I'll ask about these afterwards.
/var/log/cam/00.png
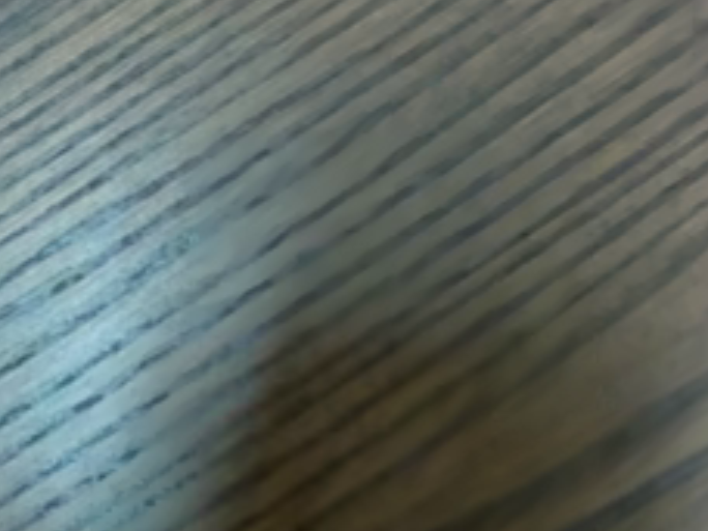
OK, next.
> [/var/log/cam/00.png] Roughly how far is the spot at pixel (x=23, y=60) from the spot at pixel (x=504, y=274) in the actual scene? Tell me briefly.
About 0.066 m apart.
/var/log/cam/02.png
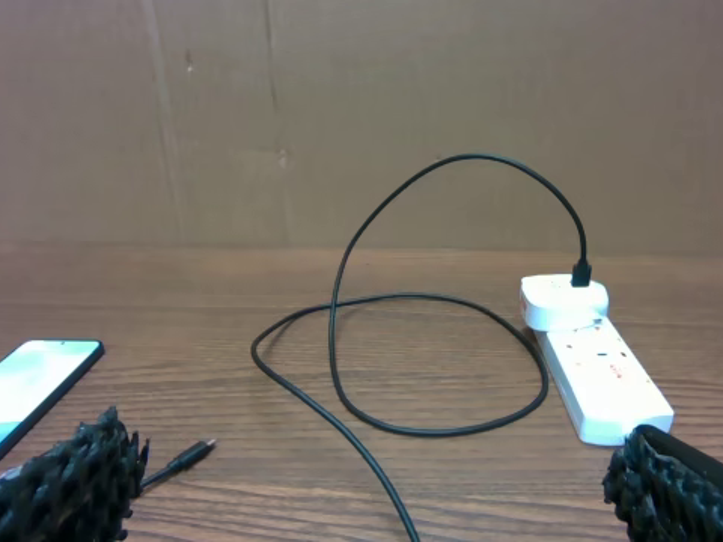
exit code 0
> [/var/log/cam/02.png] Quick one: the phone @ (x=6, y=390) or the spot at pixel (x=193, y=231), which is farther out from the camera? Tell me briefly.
The spot at pixel (x=193, y=231), by depth.
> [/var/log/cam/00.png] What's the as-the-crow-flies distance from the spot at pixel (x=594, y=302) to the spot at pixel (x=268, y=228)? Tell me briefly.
About 0.040 m.
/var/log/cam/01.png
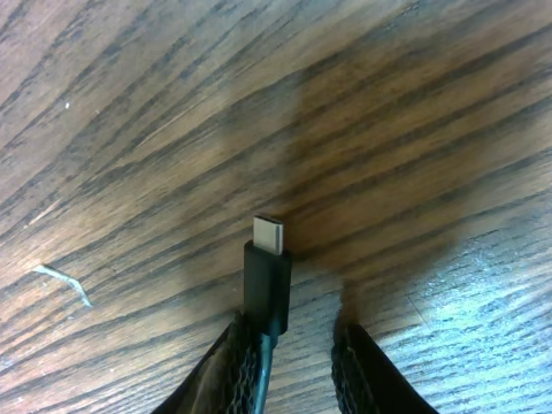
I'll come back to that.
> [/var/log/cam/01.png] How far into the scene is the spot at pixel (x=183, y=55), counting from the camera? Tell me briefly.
0.077 m, roughly.
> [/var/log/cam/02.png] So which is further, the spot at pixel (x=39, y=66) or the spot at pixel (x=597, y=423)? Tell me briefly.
the spot at pixel (x=39, y=66)
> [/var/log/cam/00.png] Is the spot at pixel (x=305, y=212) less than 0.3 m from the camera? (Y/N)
Y
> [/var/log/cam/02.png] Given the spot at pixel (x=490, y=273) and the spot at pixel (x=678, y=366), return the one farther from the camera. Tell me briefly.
The spot at pixel (x=490, y=273) is the farther one.
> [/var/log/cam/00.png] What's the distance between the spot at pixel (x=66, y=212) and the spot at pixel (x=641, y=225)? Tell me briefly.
approx 0.071 m
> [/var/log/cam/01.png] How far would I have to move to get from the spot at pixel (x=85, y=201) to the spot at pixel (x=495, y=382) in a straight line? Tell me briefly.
Around 0.113 m, point to point.
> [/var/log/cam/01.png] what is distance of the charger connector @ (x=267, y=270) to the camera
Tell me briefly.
The charger connector @ (x=267, y=270) sits about 0.088 m away.
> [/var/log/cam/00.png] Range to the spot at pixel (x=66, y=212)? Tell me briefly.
Its depth is about 0.123 m.
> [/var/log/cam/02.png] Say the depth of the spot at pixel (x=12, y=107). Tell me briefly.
I'd say 0.622 m.
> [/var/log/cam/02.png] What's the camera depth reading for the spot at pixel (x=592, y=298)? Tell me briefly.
It's about 0.394 m away.
